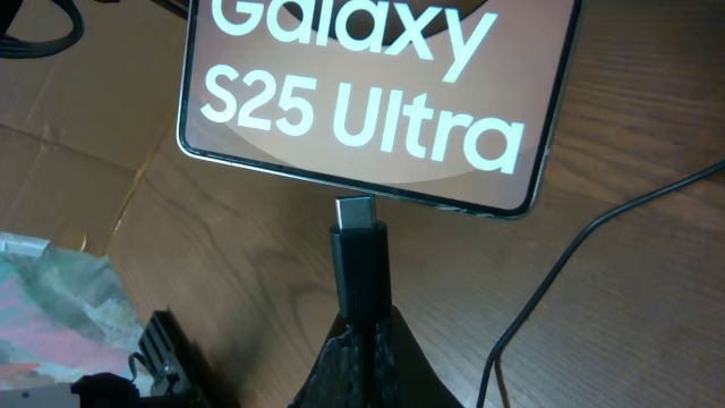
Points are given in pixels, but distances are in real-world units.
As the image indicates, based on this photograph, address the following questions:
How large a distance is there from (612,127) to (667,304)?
0.134 meters

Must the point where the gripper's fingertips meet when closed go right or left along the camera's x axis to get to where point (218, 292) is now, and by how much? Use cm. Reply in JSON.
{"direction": "left", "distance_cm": 20.3}

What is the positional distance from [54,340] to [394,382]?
3.568 feet

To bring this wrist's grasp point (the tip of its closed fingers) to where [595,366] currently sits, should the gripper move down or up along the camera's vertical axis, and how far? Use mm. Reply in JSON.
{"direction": "down", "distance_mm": 76}

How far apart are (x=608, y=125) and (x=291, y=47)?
301mm

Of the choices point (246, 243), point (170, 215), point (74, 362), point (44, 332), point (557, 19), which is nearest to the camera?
point (557, 19)

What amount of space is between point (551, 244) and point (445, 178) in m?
0.256

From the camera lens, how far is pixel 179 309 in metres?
0.574

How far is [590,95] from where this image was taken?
302 mm

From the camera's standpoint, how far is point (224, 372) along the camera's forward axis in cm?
46.7

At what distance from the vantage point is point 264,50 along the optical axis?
7.4cm

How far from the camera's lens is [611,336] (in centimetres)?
24.6

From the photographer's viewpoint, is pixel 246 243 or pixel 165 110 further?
pixel 165 110

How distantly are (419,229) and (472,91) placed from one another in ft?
0.986

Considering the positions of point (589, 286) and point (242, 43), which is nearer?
point (242, 43)

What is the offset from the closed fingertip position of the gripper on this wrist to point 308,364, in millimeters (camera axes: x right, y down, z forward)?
(-54, 138, 297)

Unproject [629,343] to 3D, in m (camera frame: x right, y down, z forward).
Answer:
(0.178, 0.093, 0.239)

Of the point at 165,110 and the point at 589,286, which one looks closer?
the point at 589,286

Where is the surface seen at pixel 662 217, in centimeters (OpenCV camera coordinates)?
(20.7, 1.0, 24.9)

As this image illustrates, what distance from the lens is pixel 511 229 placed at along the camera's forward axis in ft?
1.009

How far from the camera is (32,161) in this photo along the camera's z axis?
0.699 m

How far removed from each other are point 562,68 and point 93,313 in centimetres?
109.3

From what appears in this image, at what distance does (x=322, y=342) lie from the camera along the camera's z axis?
15.36 inches

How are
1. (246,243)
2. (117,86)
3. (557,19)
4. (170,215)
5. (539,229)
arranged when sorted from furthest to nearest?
(117,86)
(170,215)
(246,243)
(539,229)
(557,19)

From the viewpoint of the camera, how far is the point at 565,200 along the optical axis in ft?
0.947

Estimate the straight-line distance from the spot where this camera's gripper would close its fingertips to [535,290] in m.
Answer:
0.234

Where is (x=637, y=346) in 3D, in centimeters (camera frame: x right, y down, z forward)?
(18.1, 9.3, 23.6)
